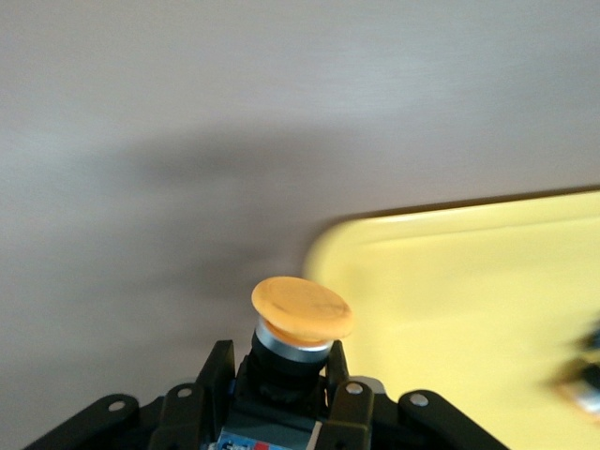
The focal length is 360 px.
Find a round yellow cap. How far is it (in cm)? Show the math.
Location: (307, 311)
Edge pixels: (255, 288), (349, 331)
Apparent size = √((349 − 255)² + (331 − 288)²) = 103 px
Actual size ≈ 3.8 cm
Distance = focal length × actual size ÷ apparent size = 360 × 3.8 ÷ 103 = 13.3 cm
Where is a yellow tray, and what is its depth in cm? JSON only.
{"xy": [473, 300], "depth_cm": 25.2}
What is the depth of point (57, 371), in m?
0.28
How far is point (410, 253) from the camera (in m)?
0.24
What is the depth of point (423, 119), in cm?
22.0
